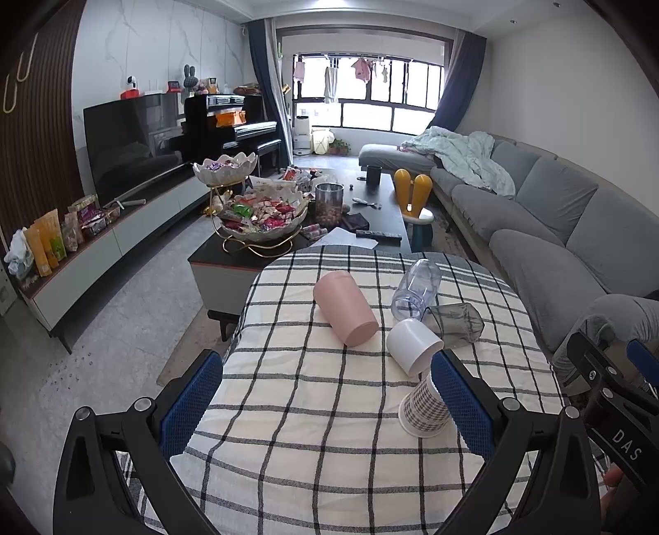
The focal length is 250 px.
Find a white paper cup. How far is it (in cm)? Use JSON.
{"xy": [412, 344], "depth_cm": 31.6}
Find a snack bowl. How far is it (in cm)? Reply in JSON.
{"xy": [234, 170], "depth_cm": 59.8}
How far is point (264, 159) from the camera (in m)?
2.797
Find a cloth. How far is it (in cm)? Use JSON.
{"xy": [463, 154], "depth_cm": 195.7}
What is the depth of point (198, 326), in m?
1.026
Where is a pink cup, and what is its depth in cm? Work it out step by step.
Position in the image: (340, 298)
Endpoints: (325, 275), (364, 341)
Apparent size = √((364 - 325)² + (341 - 275)²) = 77 px
Actual size ≈ 12.1 cm
Depth = focal length × actual size / apparent size = 250 × 12.1 / 77 = 39.3 cm
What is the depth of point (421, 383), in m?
0.264
